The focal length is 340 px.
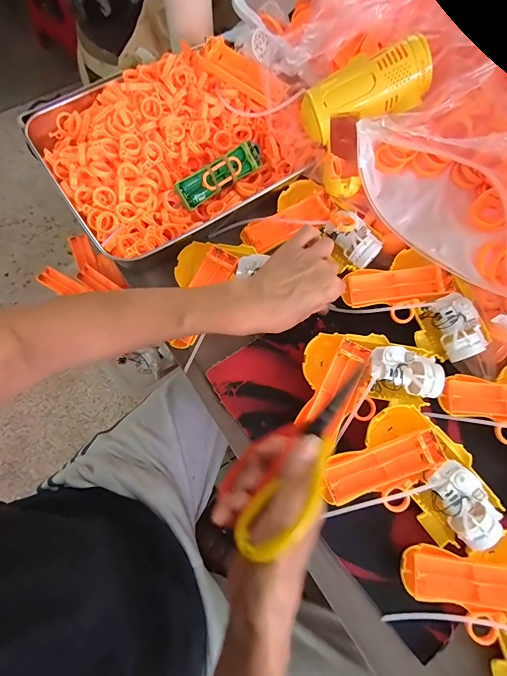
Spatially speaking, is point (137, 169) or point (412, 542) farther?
point (137, 169)

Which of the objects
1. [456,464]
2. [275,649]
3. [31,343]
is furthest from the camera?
[456,464]

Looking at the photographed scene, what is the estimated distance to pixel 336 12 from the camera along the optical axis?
0.362 m

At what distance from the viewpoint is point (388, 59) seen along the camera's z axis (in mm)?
347

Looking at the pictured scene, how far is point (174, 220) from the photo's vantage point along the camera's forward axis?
1.279 ft

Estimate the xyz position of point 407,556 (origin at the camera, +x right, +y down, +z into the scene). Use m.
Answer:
(0.140, 0.199, 0.313)

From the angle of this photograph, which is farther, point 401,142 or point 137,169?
point 137,169

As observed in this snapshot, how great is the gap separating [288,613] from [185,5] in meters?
0.617

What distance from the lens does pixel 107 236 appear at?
36.7 centimetres

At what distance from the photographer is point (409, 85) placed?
356mm

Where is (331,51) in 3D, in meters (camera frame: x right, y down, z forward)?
(0.085, -0.312, 0.375)

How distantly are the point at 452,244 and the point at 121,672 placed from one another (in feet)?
1.513

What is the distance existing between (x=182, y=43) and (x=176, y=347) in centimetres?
39.6

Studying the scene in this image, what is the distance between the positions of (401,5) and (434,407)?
426 millimetres

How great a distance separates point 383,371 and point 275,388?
113 millimetres

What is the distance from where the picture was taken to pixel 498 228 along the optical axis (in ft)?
1.168

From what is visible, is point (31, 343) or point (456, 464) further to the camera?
point (456, 464)

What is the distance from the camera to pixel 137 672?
0.231m

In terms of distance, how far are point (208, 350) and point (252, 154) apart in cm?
24.0

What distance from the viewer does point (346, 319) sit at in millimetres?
402

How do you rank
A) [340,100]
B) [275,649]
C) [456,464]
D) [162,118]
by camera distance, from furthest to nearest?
[162,118]
[340,100]
[456,464]
[275,649]

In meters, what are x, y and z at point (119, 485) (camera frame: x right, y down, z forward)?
(-0.166, 0.183, 0.426)

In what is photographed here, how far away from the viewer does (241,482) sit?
0.263 meters
